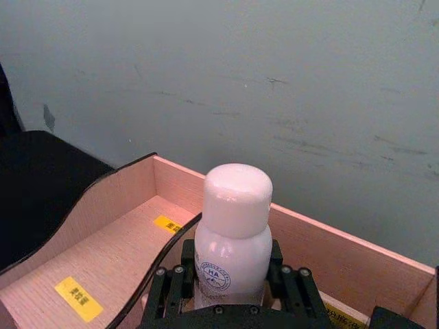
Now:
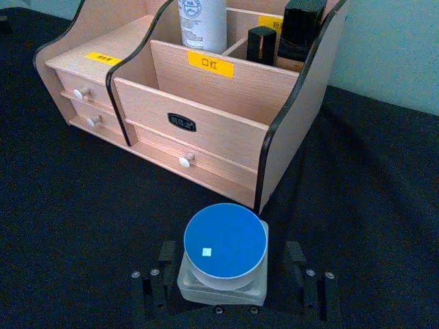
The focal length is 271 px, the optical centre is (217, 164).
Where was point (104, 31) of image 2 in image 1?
[96, 228]
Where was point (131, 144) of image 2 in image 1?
out of view
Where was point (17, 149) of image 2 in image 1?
out of view
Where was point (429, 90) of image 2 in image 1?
out of view
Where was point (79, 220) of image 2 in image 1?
out of view
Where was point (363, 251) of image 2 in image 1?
out of view
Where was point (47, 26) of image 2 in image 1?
[58, 158]
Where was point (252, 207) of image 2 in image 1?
out of view
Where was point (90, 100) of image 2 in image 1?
out of view
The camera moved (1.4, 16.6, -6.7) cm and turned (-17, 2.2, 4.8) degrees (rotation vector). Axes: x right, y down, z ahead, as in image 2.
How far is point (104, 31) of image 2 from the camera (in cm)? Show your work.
In image 1: (96, 228)
Lens distortion: small
Corrected for the turn = (96, 228) rotated by (17, -2.2, -4.8) degrees = (90, 157)
Disparity in y = 157 - 31 = 126 px
Pixels from centre = 157 - 164 = -7 px
Depth = (focal length · move down - pixels from centre · move ahead) / disparity = (271 · 16.6 - (-7) · (-6.7)) / 126 = (4498.6 - 46.9) / 126 = 4451.7 / 126 = 35.3 cm
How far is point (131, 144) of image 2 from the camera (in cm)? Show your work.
In image 1: out of view, so can't triangulate
Estimated depth ≈ 30.7 cm
